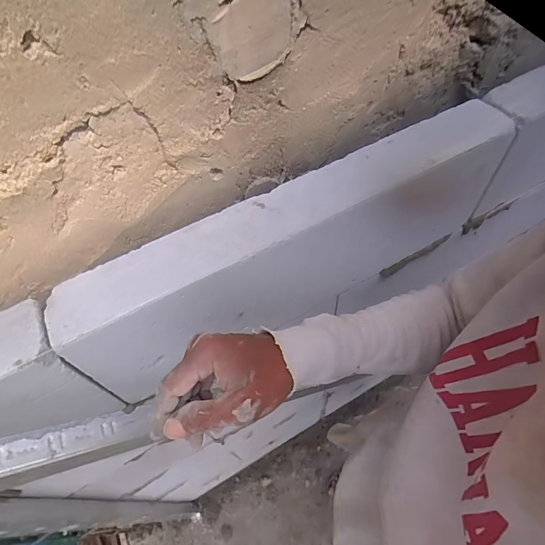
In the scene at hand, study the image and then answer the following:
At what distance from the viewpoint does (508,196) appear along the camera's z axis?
2.129ft

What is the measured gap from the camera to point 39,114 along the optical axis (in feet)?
0.986

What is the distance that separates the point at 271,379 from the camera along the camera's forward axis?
316 mm

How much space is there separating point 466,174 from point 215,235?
35.4cm

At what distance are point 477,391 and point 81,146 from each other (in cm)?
42.0

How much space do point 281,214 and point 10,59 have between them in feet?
0.864

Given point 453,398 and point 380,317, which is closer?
point 453,398

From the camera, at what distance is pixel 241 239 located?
1.296 ft

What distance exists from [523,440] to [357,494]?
31.6 cm

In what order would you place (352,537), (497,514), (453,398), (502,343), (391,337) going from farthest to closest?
1. (352,537)
2. (391,337)
3. (453,398)
4. (502,343)
5. (497,514)

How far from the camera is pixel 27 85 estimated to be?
0.280 meters

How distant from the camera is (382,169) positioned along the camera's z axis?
17.64 inches

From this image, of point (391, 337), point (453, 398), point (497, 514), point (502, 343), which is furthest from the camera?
point (391, 337)

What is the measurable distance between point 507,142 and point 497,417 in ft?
1.213

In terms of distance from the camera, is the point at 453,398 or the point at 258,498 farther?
the point at 258,498

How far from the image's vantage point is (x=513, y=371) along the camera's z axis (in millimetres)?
297

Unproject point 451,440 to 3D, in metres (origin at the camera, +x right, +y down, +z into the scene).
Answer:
(0.166, 0.157, 0.346)

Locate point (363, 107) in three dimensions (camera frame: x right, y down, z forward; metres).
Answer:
(0.120, -0.219, 0.491)

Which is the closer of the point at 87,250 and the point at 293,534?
the point at 87,250

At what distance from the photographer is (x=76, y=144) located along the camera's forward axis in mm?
339

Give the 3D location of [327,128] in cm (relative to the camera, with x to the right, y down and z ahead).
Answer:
(7.2, -18.8, 48.5)

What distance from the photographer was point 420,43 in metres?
0.463

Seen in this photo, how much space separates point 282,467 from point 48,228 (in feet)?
4.237
